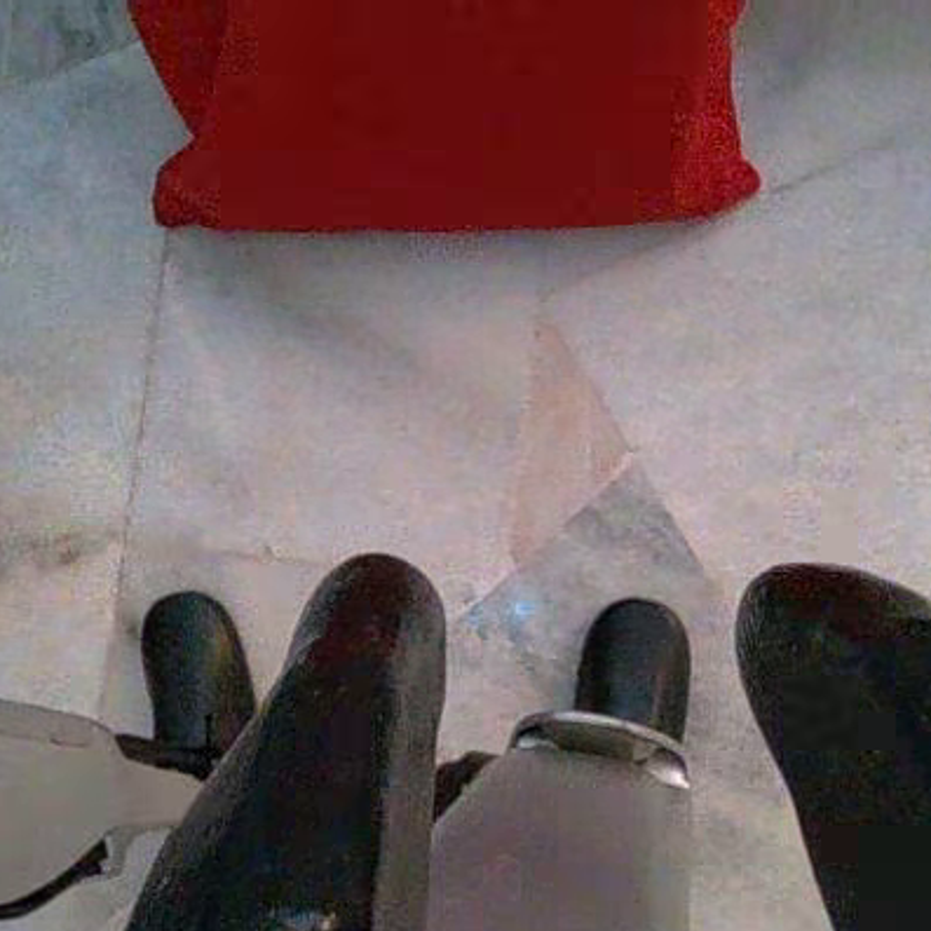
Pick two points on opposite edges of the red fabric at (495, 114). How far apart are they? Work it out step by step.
Actual size ≈ 32.3 cm
Endpoints: (181, 114), (732, 114)
Size in pixels = 732 - 181 = 551 px
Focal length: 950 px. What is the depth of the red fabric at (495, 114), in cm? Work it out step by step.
Distance from the camera = focal length · actual size / size in pixels = 950 · 32.3 / 551 = 55.7 cm
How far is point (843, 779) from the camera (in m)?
0.08
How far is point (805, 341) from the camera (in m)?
0.61
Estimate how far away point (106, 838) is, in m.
0.42
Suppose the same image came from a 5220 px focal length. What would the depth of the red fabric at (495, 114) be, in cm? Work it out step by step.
Distance from the camera = focal length · actual size / size in pixels = 5220 · 32.3 / 551 = 306.0 cm
